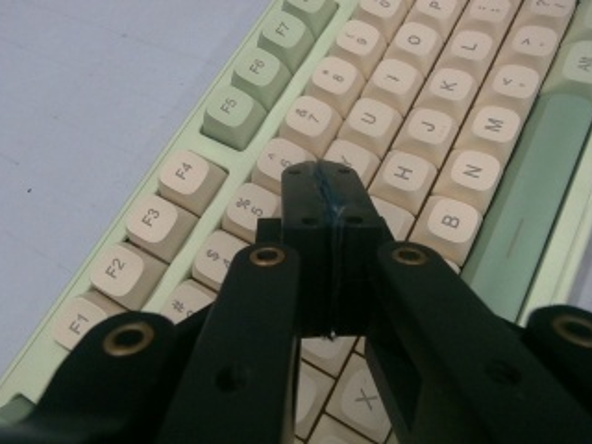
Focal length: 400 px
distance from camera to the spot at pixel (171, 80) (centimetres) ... 20
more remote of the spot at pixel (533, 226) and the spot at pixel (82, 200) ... spot at pixel (82, 200)
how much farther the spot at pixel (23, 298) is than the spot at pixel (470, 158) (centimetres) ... 4
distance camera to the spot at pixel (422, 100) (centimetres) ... 14
